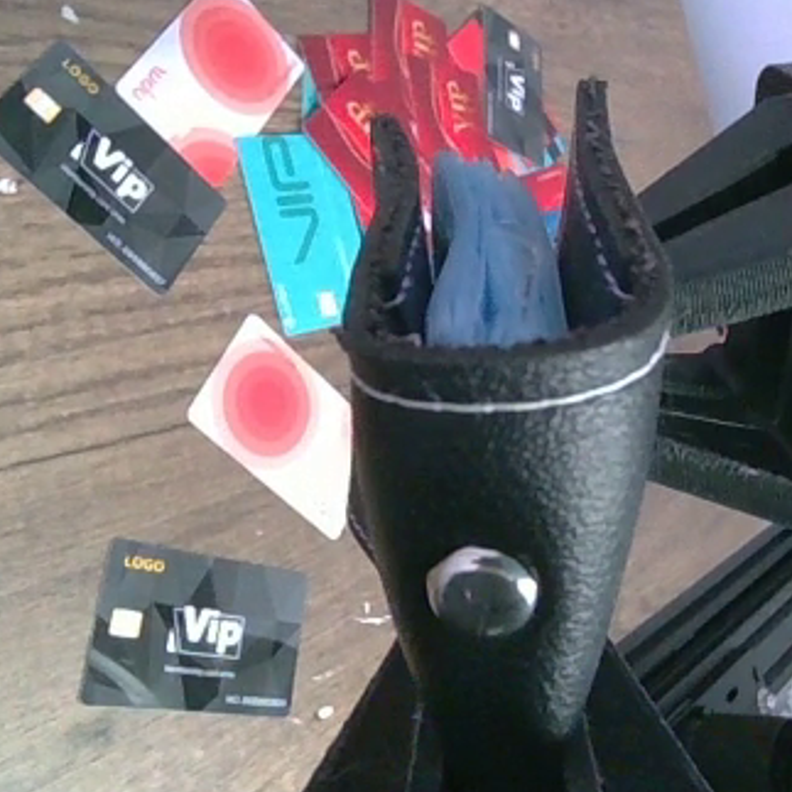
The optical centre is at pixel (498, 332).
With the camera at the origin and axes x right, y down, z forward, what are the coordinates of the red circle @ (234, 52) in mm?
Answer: (-112, -119, 408)
